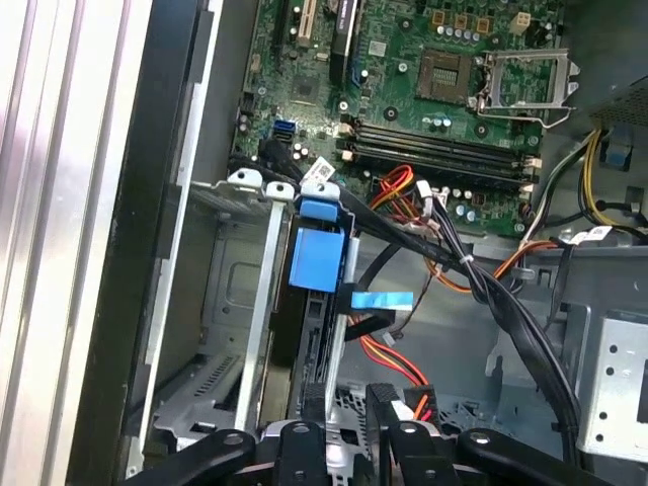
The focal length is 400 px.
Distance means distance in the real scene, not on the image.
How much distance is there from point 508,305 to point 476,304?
0.332ft

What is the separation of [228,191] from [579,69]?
11.02 inches

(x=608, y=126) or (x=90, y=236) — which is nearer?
(x=608, y=126)

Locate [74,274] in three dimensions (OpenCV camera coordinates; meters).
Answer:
(-0.208, 0.023, 0.336)

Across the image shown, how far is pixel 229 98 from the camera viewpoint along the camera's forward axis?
10.97 inches

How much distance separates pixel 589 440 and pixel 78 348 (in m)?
0.361

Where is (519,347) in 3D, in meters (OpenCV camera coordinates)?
(0.109, 0.055, 0.219)

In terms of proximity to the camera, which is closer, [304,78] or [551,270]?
[551,270]

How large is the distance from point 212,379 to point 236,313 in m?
0.083

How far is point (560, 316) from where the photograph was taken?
1.073 ft

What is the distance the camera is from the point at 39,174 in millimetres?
337

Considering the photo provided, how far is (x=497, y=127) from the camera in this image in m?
0.325

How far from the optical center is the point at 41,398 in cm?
33.3

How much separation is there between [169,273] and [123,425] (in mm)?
65

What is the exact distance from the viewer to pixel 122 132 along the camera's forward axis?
0.339m

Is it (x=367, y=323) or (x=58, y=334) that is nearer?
(x=367, y=323)

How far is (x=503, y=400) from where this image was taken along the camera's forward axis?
0.322 m

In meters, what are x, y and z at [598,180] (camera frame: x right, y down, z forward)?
(0.234, -0.056, 0.335)

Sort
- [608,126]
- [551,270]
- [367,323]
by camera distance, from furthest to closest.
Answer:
[608,126], [551,270], [367,323]

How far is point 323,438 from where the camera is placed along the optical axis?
107 millimetres

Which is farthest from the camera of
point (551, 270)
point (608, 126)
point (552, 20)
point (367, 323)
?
point (552, 20)

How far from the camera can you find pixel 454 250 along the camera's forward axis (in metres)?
0.267

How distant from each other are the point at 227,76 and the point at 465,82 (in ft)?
0.622
